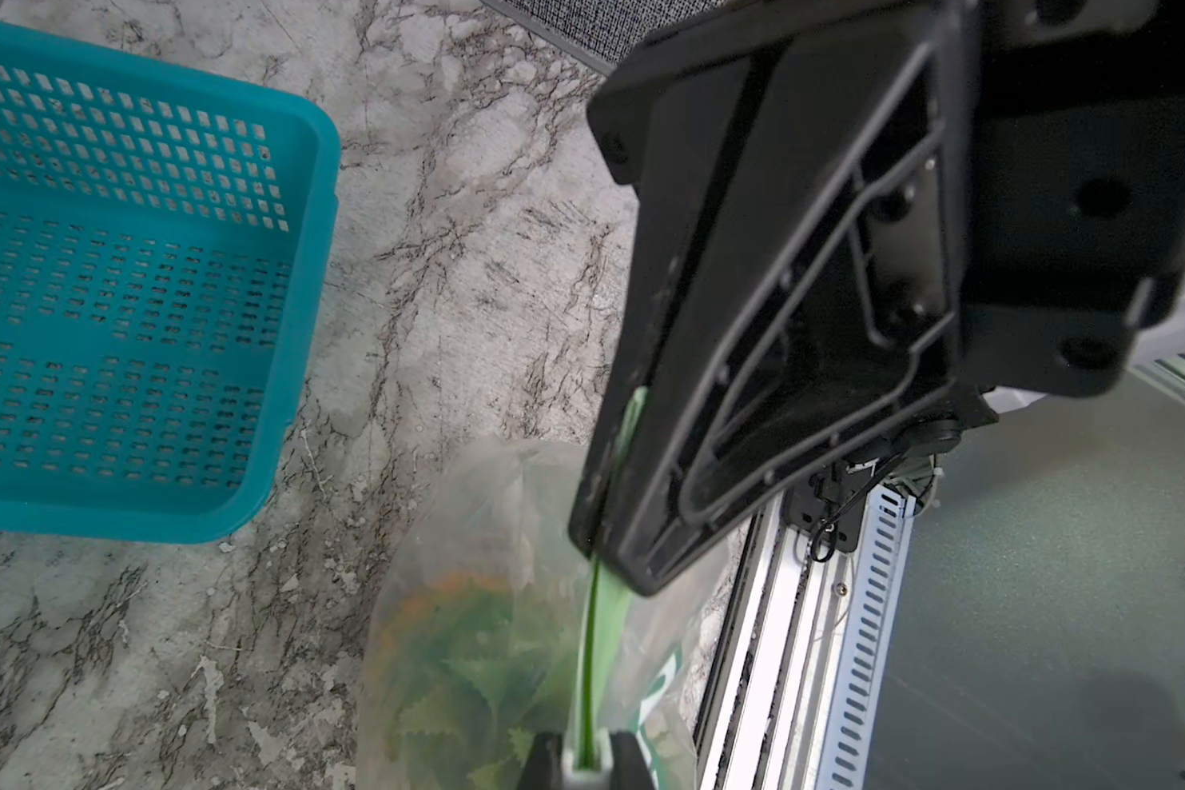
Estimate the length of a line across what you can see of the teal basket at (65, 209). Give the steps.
Actual span ≈ 25.2 cm
Opposite edges: (31, 530), (67, 40)
Apparent span = sqrt((67 - 31)^2 + (530 - 40)^2) = 491 px
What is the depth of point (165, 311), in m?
0.370
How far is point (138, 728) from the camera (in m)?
0.309
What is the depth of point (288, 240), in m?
0.396
